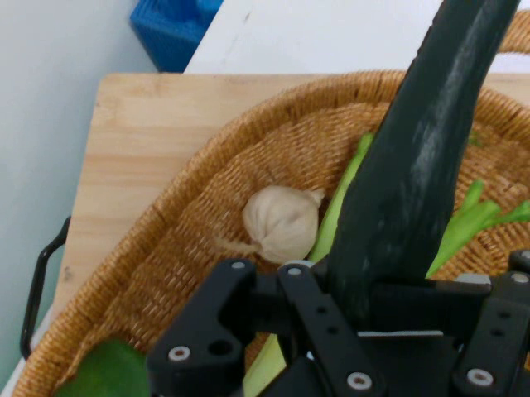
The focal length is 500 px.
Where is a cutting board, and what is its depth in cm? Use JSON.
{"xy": [153, 119], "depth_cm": 38.9}
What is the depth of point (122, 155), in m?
0.38
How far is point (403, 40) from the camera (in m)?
0.40
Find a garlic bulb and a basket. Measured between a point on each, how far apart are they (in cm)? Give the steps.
Garlic bulb: pixel (280, 214), depth ≈ 30.2 cm
Basket: pixel (296, 140), depth ≈ 32.4 cm
Difference in the image plane ≈ 4.9 cm
Depth difference = 32.4 − 30.2 = 2.2 cm
Total distance = √(difference in the image plane² + depth difference²) = √(4.9² + 2.2²) = 5.4 cm
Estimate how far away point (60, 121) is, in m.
0.52
